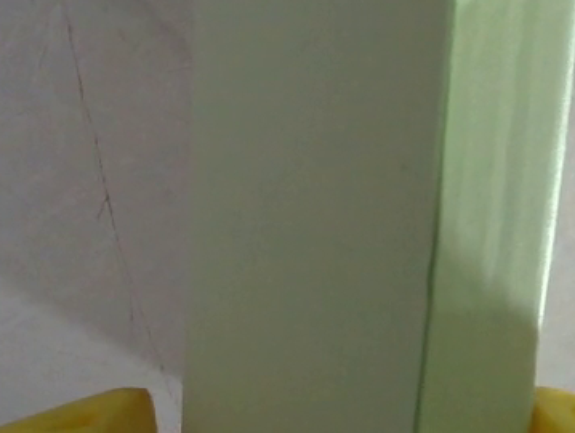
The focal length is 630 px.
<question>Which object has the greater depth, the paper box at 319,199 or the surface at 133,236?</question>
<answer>The surface at 133,236</answer>
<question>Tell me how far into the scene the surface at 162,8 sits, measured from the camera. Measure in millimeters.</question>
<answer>Roughly 175 mm</answer>
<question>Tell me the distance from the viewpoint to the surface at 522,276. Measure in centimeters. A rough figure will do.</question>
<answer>Roughly 8 cm</answer>
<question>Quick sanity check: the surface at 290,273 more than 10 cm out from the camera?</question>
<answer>No</answer>
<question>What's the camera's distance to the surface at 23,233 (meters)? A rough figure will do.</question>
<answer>Roughly 0.19 m</answer>
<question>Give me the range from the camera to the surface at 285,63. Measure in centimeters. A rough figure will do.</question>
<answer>Roughly 8 cm</answer>
